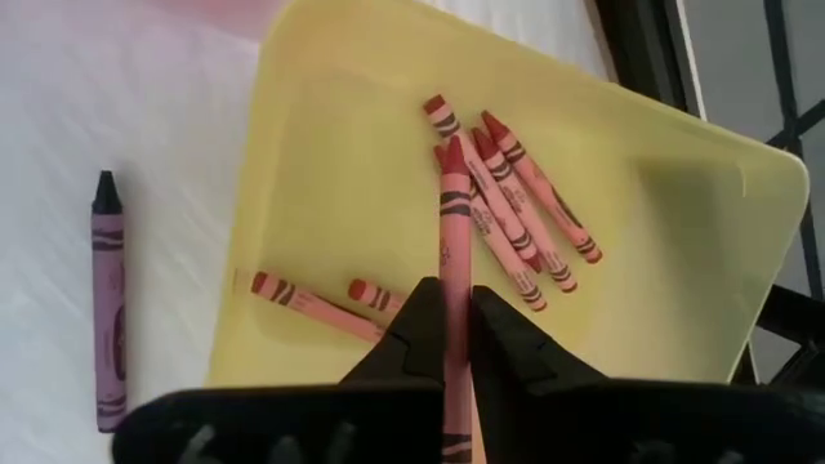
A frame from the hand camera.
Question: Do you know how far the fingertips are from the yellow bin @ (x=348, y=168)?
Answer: roughly 71mm

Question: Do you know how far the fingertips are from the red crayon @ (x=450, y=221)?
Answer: roughly 22mm

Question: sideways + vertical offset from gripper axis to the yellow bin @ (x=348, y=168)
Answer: 35mm left, 24mm up

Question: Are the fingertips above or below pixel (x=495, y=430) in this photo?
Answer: above

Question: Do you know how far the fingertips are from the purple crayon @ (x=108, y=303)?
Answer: roughly 109mm

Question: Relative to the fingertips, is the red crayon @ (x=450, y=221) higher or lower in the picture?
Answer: higher

